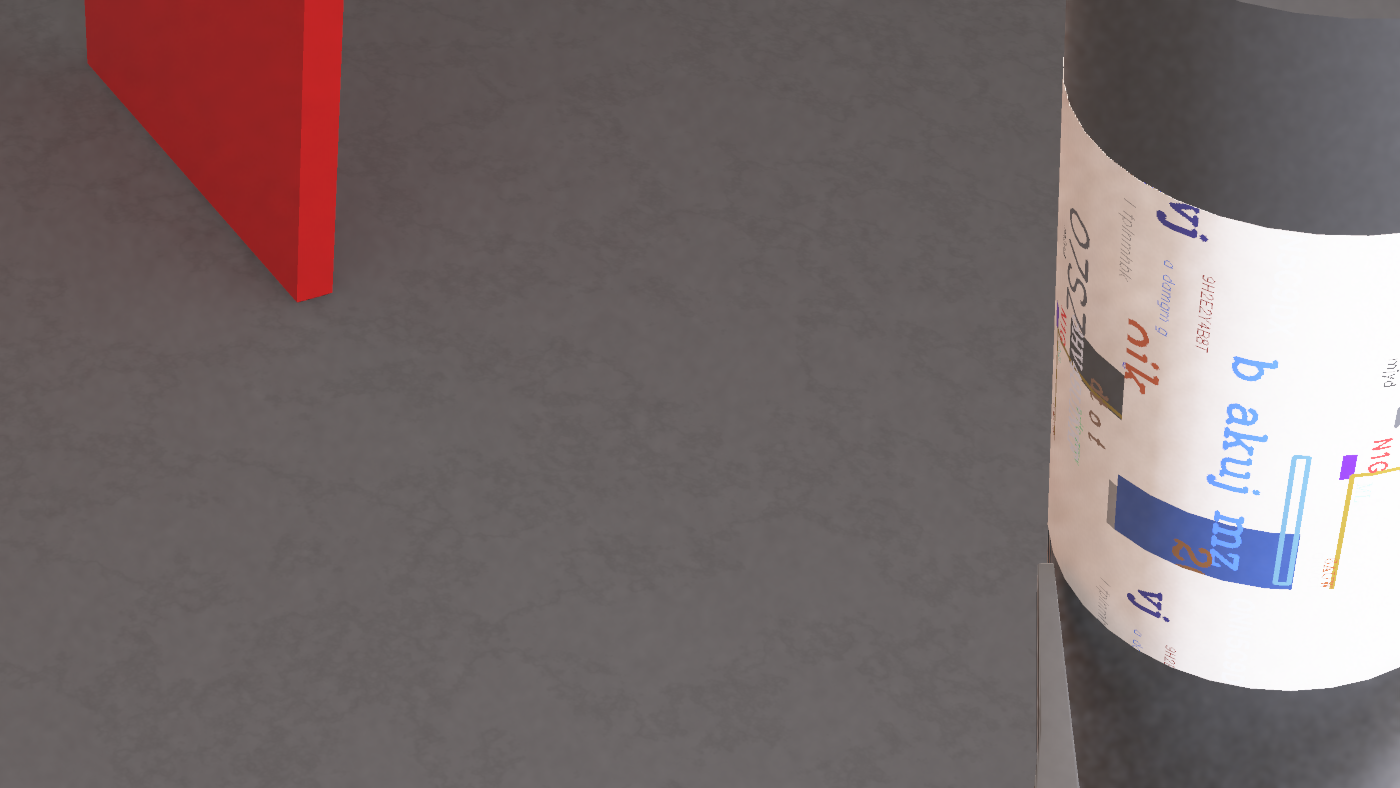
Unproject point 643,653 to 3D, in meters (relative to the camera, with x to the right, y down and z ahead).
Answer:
(-0.045, 0.208, 1.642)

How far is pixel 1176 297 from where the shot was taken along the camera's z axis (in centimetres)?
34.1

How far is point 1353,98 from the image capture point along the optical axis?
30.0cm

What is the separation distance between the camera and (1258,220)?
321 millimetres

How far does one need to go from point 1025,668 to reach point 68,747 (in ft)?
2.476

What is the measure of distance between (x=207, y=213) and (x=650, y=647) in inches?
27.92

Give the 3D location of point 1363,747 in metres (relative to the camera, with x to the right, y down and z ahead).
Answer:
(0.134, 0.071, 0.415)

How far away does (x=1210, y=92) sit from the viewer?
0.310m

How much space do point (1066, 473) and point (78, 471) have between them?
1.442 meters

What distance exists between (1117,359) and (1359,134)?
71 mm

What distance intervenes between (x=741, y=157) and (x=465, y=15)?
0.411 m

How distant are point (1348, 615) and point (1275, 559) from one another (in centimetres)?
2.2

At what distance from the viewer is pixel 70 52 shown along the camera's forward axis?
2245 mm

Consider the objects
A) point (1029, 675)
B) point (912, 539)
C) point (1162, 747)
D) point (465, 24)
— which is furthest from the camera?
point (465, 24)

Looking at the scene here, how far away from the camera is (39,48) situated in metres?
2.242

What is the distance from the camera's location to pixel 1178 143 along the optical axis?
12.61 inches

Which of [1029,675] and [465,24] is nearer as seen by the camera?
[1029,675]

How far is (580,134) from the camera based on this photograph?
2.260 metres

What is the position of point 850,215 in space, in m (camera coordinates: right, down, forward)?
(0.162, -0.192, 2.206)

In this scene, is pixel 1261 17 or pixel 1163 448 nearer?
pixel 1261 17

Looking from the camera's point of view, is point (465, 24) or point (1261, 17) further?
point (465, 24)

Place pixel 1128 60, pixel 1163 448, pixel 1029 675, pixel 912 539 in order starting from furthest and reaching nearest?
pixel 912 539
pixel 1029 675
pixel 1163 448
pixel 1128 60

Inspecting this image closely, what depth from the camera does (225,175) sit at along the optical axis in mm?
1995
